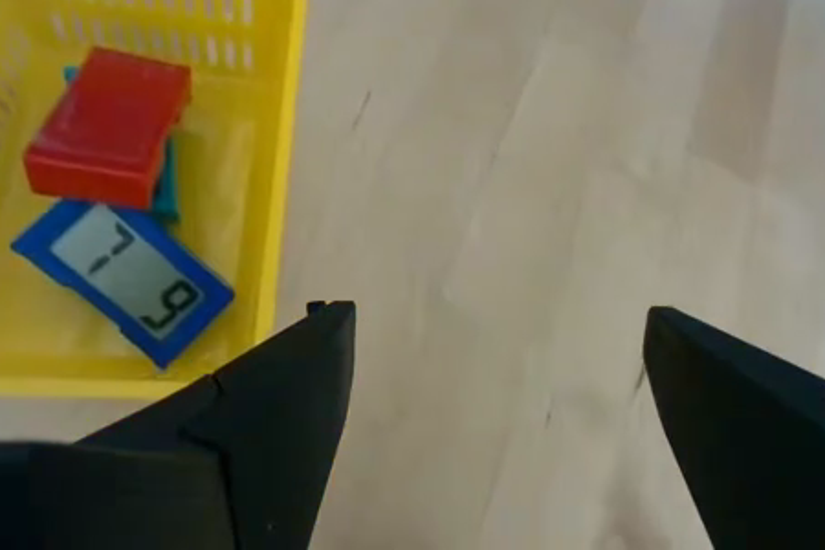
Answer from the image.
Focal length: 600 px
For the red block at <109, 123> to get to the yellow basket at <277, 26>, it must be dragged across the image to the right.
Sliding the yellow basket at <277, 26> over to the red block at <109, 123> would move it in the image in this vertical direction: down.
